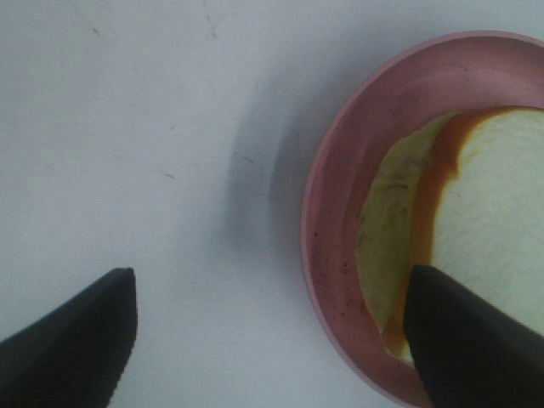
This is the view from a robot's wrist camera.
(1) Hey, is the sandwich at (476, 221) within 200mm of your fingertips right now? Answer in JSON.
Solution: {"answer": true}
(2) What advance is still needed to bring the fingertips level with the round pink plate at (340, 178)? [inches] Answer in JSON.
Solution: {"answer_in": 5.2}
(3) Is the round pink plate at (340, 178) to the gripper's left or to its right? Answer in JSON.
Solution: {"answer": "right"}
